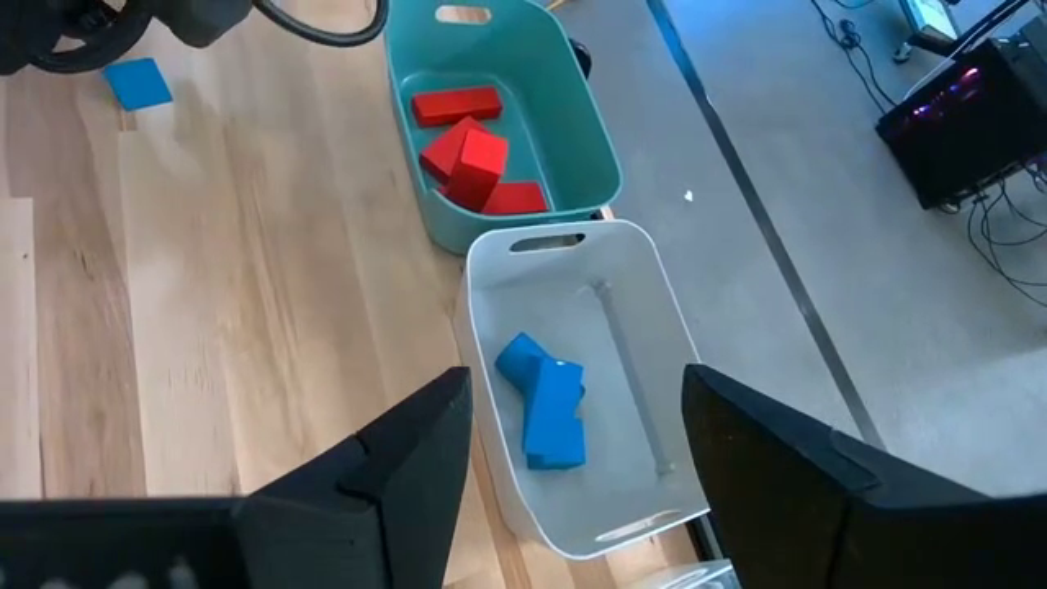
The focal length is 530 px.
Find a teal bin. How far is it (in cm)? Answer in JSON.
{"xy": [511, 54], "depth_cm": 46.8}
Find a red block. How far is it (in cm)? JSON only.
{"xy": [445, 107], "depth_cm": 45.0}
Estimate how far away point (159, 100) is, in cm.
37.6
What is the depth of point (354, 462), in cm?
6.7
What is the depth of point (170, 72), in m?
0.390
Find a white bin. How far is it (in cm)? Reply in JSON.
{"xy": [579, 293], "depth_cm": 43.9}
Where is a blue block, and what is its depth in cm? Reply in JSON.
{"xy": [136, 82], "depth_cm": 36.6}
